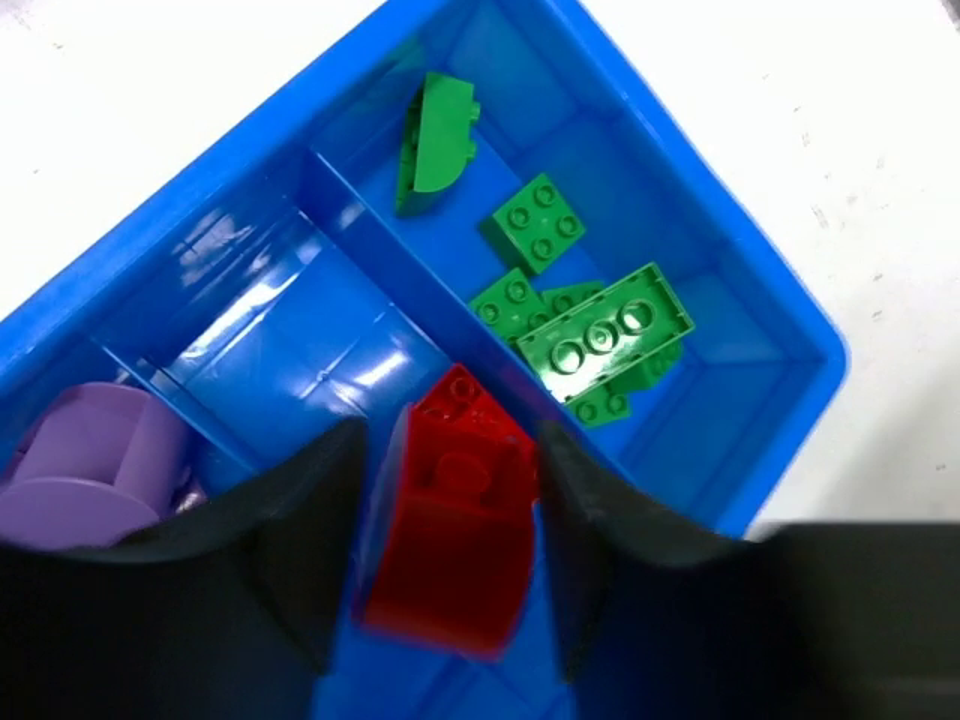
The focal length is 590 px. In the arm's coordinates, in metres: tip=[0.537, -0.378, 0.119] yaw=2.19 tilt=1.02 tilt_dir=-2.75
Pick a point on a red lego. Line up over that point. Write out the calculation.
Red lego: at (455, 569)
Where the gripper would land: (447, 431)
Gap right in the image ≈ -0.004 m
Gap up in the image ≈ -0.029 m
Image right, in the arm's axes = (cos(yaw), sin(yaw)) = (cos(2.19), sin(2.19)) = (-0.580, 0.814)
Image up, in the arm's axes = (-sin(yaw), cos(yaw)) = (-0.814, -0.580)
Move = gap right · image right + gap up · image up = -0.004 · (-0.580, 0.814) + (-0.029) · (-0.814, -0.580) = (0.026, 0.014) m
New position = tip + move = (0.537, -0.378) + (0.026, 0.014) = (0.563, -0.364) m
Distance to move = √(0.026² + 0.014²) = 0.030 m
Lined up to begin with (within 0.02 m)? 0.030 ≥ 0.02, so no
